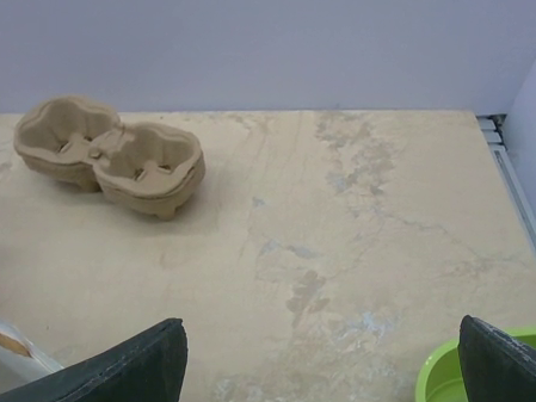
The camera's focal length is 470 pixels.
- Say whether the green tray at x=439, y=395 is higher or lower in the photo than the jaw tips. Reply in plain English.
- The green tray at x=439, y=395 is lower in the photo.
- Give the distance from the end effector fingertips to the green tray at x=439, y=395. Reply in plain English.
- The gap is 13.7 inches.
